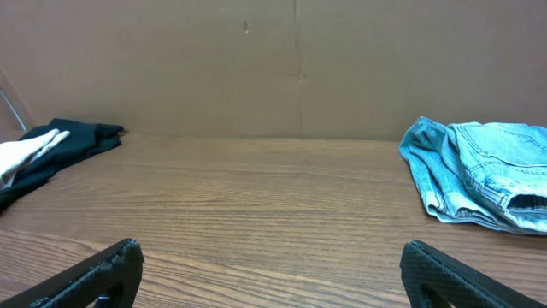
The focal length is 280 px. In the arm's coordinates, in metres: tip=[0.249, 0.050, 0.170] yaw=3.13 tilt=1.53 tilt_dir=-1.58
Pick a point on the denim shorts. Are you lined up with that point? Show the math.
Denim shorts: pixel (479, 185)
Spot straight below the gripper: below the picture
Error right in the picture: about 0.253 m
Error up in the picture: about 0.225 m
Picture right, in the arm's axes = (cos(yaw), sin(yaw)) = (cos(3.13), sin(3.13)) = (-1.000, 0.012)
Picture up, in the arm's axes = (-sin(yaw), cos(yaw)) = (-0.012, -1.000)
Move = error right * picture right + error up * picture up = 0.253 * (-1.000, 0.012) + 0.225 * (-0.012, -1.000) = (-0.256, -0.222) m
Target = tip + move = (0.249, 0.050) + (-0.256, -0.222) = (-0.007, -0.172) m
Length of the move = sqrt((-0.256)^2 + (-0.222)^2) = 0.339 m
Lined up (within 0.02 m)? 0.339 >= 0.02, so no
